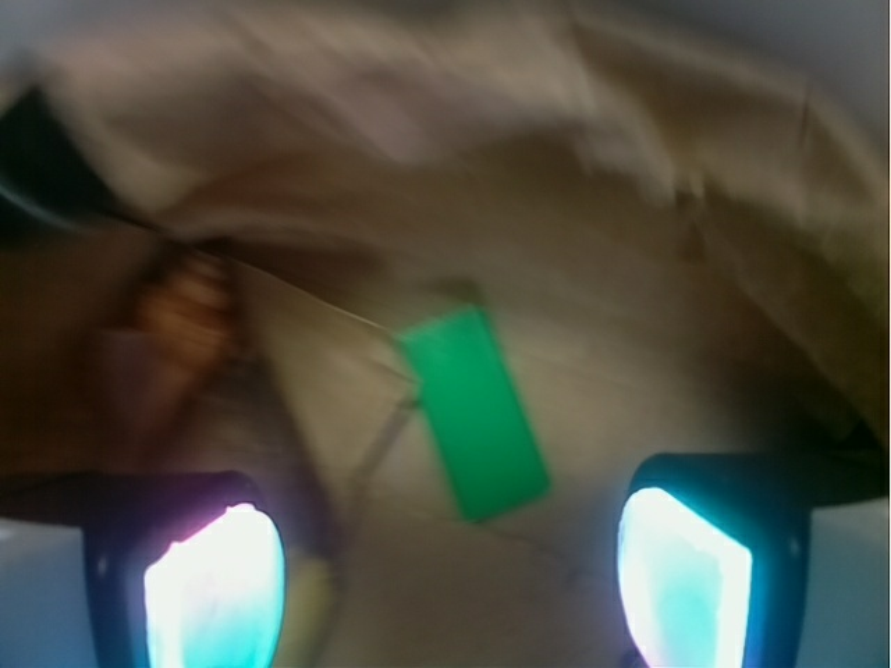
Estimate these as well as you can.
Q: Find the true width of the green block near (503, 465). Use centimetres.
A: 2.9 centimetres, roughly.
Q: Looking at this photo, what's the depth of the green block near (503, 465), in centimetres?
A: The green block near (503, 465) sits about 14.5 centimetres away.
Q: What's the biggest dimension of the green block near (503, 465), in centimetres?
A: Around 6.4 centimetres long.
